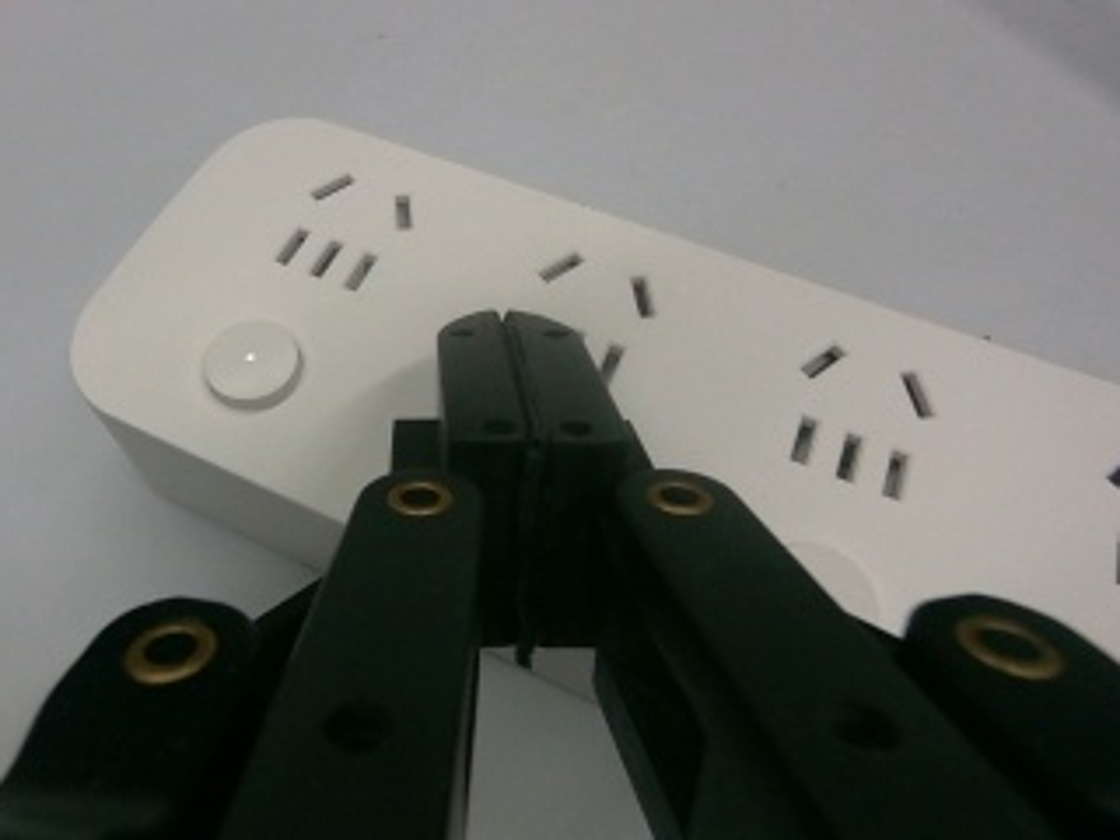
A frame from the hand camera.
width of the round button? (Unit: m) Answer in JSON.
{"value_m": 0.015}
What depth would a depth sensor at the camera report for the round button? (Unit: m) Answer in JSON.
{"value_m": 0.116}
